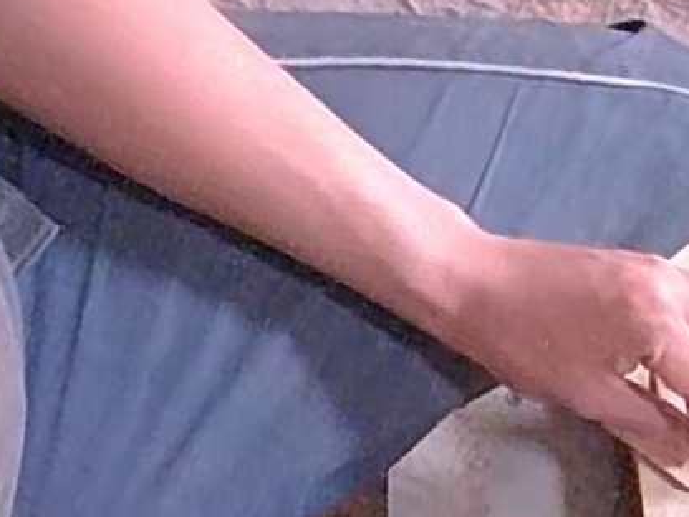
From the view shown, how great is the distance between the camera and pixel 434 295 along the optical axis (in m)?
0.436

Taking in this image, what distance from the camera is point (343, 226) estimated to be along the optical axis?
0.434 meters

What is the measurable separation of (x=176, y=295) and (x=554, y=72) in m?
0.209

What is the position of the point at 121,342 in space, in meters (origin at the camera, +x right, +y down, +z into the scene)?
(-0.088, 0.034, 0.440)

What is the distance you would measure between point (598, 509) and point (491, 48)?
0.234m

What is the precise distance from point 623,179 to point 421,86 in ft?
0.352

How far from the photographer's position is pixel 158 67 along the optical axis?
417mm

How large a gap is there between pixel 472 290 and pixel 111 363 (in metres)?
0.147

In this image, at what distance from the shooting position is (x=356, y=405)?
0.465 meters

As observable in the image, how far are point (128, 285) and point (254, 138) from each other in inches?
3.14

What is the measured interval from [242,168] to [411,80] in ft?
0.369

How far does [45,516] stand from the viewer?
412mm

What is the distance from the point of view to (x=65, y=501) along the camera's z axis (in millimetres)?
417

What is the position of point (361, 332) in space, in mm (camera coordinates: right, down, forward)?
(8, 32, 466)

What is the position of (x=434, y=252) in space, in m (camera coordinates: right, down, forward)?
(0.037, -0.002, 0.435)

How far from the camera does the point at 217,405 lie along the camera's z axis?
44.6cm

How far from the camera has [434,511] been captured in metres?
0.522

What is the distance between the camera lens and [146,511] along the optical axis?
42.5 centimetres
